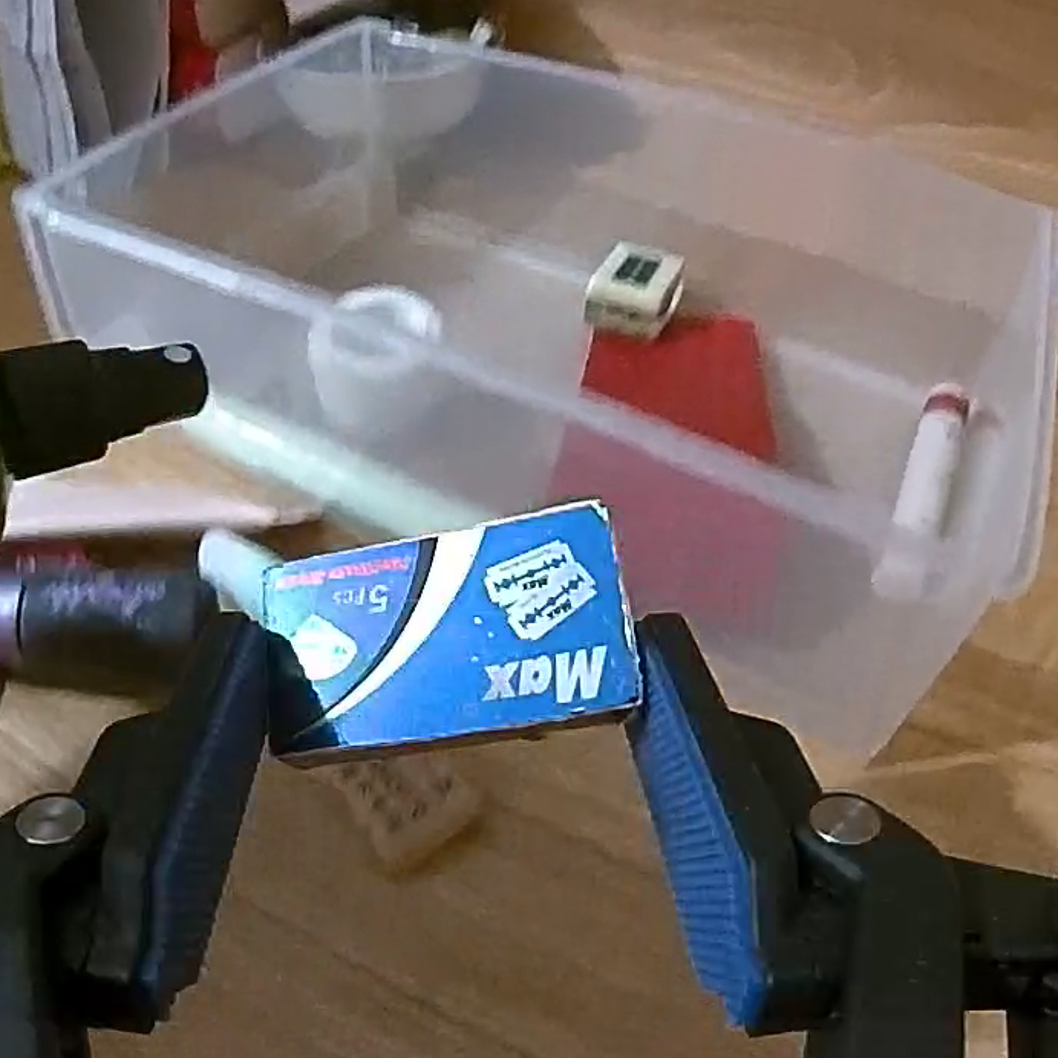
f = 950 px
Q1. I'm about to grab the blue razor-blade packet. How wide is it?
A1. 3 cm

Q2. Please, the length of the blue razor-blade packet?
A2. 4 cm

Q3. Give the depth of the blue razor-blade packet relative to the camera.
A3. 11 cm

